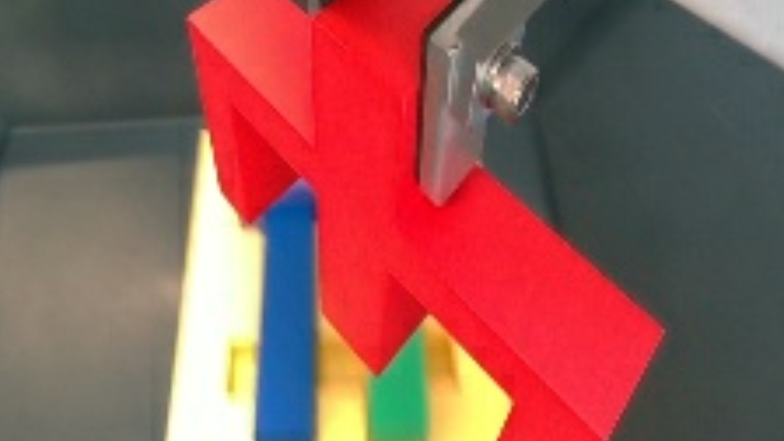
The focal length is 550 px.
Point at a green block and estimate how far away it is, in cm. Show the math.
Position in the image: (397, 397)
Edges: (369, 390), (425, 390)
Size in the image = 425 − 369 = 56 px
True size ≈ 3.5 cm
Depth = focal length × true size ÷ size in the image = 550 × 3.5 ÷ 56 = 34.4 cm
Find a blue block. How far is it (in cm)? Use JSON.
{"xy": [285, 379], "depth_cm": 34.6}
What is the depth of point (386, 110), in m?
0.124
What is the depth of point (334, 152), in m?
0.149
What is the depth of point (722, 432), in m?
0.339
